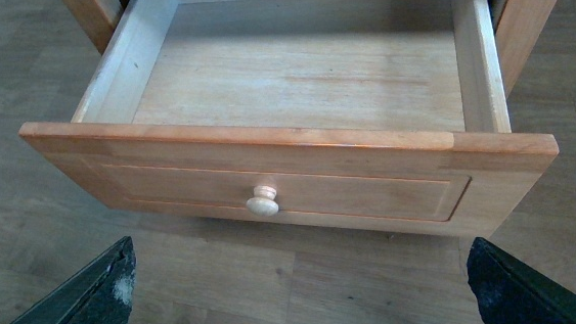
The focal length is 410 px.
[request] What forward distance along the approach axis separates the fingertips from the open honey-brown wooden drawer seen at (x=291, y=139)? (Unit: inches)
[reply] approx. 6.2 inches
[request] Are the gripper and the open honey-brown wooden drawer aligned to within 1.6 inches?
[reply] nope
